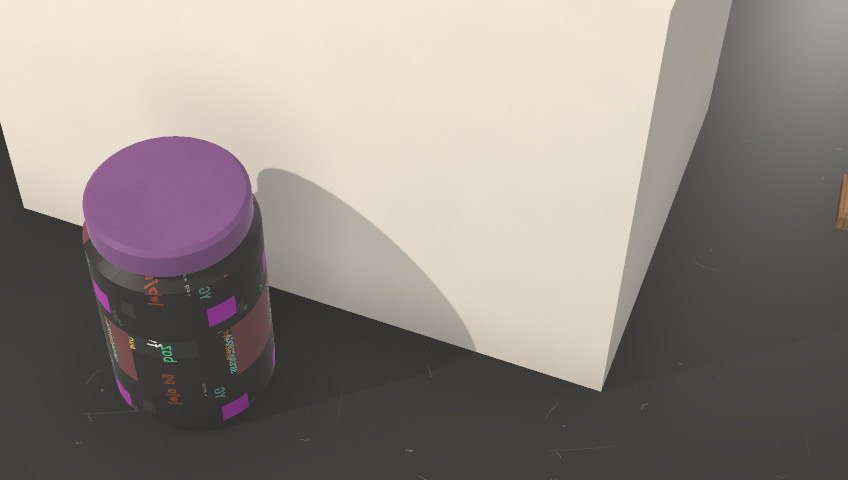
The point at (259, 190) is how far from the camera (millimetres)? Return JSON.
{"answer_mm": 645}

please estimate depth for the jar at (180, 279)
Report lengths in millimetres. Return JSON.
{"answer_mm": 566}

Which lies at a shorter distance from the camera: the point at (43, 142) or the point at (621, 202)? Return JSON.
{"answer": "point at (621, 202)"}

I'd like to know which is nearer the camera: the point at (255, 31) or the point at (706, 366). Return JSON.
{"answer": "point at (255, 31)"}

